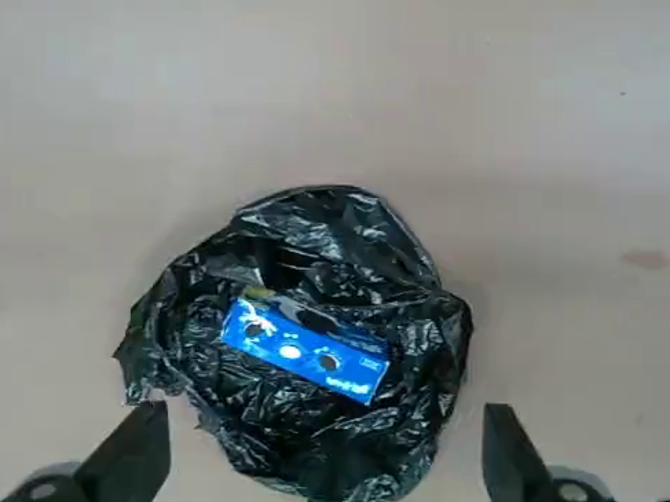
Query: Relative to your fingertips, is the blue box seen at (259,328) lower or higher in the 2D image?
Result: higher
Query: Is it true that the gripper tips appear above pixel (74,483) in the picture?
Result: yes
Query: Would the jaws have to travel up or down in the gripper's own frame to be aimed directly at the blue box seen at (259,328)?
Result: down
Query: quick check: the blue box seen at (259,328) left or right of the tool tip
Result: left
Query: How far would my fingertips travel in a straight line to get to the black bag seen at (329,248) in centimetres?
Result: around 35.2 centimetres
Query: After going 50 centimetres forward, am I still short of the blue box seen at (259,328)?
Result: no
